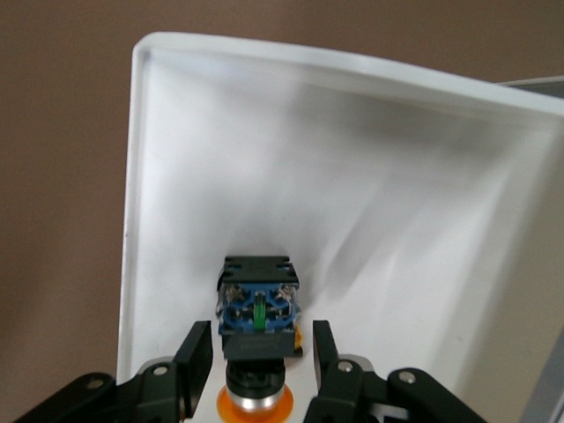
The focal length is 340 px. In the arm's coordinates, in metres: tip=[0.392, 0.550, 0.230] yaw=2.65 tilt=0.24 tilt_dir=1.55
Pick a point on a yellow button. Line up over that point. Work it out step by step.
Yellow button: at (256, 322)
Going straight down, the gripper lands at: (261, 337)
Error right in the picture ≈ -0.003 m
Error up in the picture ≈ 0.012 m
Picture right, in the arm's axes = (cos(yaw), sin(yaw)) = (cos(2.65), sin(2.65)) = (-0.882, 0.472)
Picture up, in the arm's axes = (-sin(yaw), cos(yaw)) = (-0.472, -0.882)
Move = error right × picture right + error up × picture up = -0.003 × (-0.882, 0.472) + 0.012 × (-0.472, -0.882) = (-0.003, -0.012) m
Target = tip + move = (0.392, 0.550) + (-0.003, -0.012) = (0.389, 0.538) m
Distance to move = √((-0.003)² + (-0.012)²) = 0.012 m
Lined up before the move (within 0.02 m)? 0.012 < 0.02, so yes
